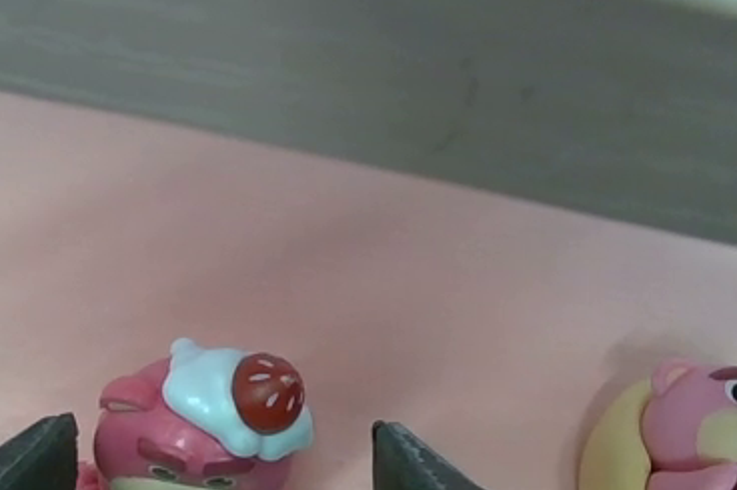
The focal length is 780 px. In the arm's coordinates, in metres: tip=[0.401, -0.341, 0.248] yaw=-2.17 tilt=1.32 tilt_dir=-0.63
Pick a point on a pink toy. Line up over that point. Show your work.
Pink toy: at (201, 433)
Where the gripper would land: (221, 437)
Error right in the image ≈ -0.005 m
Error up in the image ≈ -0.007 m
Image right, in the arm's axes = (cos(yaw), sin(yaw)) = (cos(-2.17), sin(-2.17)) = (-0.564, -0.826)
Image up, in the arm's axes = (-sin(yaw), cos(yaw)) = (0.826, -0.564)
Move = error right × image right + error up × image up = -0.005 × (-0.564, -0.826) + (-0.007) × (0.826, -0.564) = (-0.003, 0.008) m
Target = tip + move = (0.401, -0.341) + (-0.003, 0.008) = (0.398, -0.333) m
Length of the move = √((-0.003)² + 0.008²) = 0.009 m
Lined up before the move (within 0.02 m)? 0.009 < 0.02, so yes
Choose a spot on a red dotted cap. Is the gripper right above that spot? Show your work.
Red dotted cap: at (267, 391)
Where the gripper would land: (221, 437)
Error right in the image ≈ 0.005 m
Error up in the image ≈ -0.002 m
Image right, in the arm's axes = (cos(yaw), sin(yaw)) = (cos(-2.17), sin(-2.17)) = (-0.564, -0.826)
Image up, in the arm's axes = (-sin(yaw), cos(yaw)) = (0.826, -0.564)
Move = error right × image right + error up × image up = 0.005 × (-0.564, -0.826) + (-0.002) × (0.826, -0.564) = (-0.004, -0.003) m
Target = tip + move = (0.401, -0.341) + (-0.004, -0.003) = (0.397, -0.344) m
Length of the move = √((-0.004)² + (-0.003)²) = 0.005 m
Lined up (within 0.02 m)? 0.005 < 0.02, so yes
